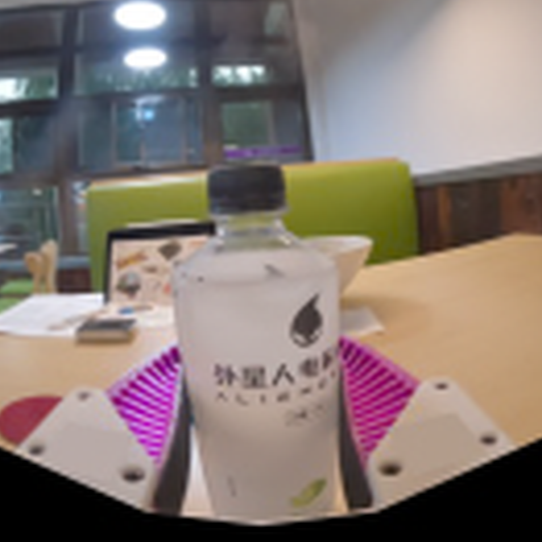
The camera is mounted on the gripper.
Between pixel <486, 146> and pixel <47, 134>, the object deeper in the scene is pixel <47, 134>.
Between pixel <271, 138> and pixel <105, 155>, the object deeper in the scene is pixel <271, 138>.
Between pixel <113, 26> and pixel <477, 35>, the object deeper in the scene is pixel <113, 26>.
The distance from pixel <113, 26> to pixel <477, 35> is 9.9 feet.
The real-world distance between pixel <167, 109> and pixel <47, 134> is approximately 3.7 feet.
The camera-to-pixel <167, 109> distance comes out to 9.4 feet.
